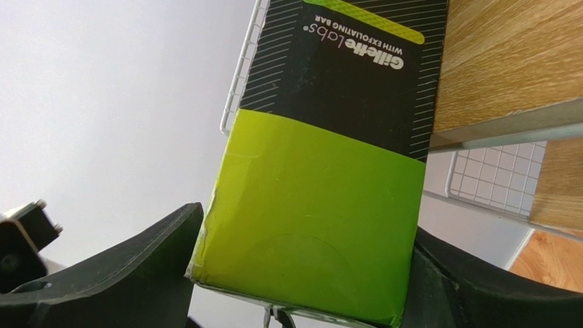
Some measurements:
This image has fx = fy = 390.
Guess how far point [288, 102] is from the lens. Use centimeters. 10.5
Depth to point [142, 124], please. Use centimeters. 58.3
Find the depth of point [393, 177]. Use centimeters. 10.3
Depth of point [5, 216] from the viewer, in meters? 0.191
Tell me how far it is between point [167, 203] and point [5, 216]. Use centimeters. 46.4
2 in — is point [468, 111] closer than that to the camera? no
